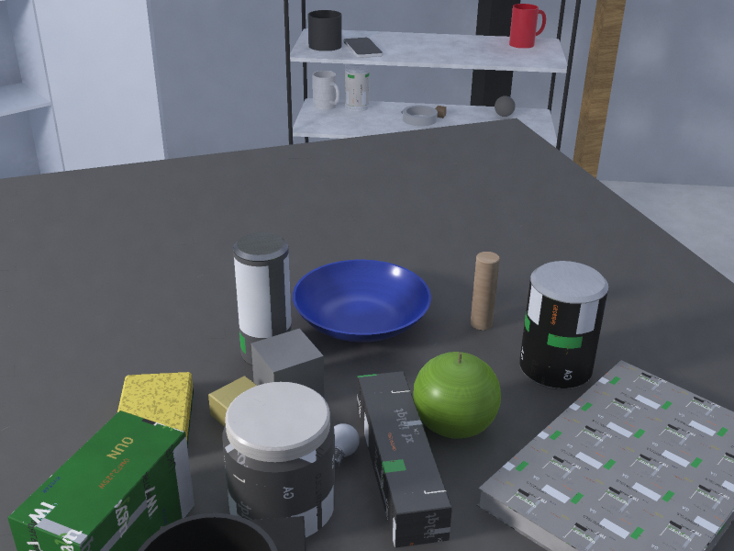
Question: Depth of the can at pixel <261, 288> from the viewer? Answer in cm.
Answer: 82.7 cm

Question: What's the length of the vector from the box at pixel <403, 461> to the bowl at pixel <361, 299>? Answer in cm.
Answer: 30.2 cm

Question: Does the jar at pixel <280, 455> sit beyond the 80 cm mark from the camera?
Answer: no

